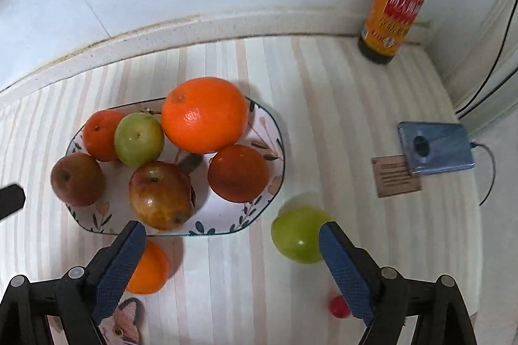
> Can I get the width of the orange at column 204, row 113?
~8.3 centimetres.
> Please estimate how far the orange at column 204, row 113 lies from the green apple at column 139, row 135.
~6.6 centimetres.
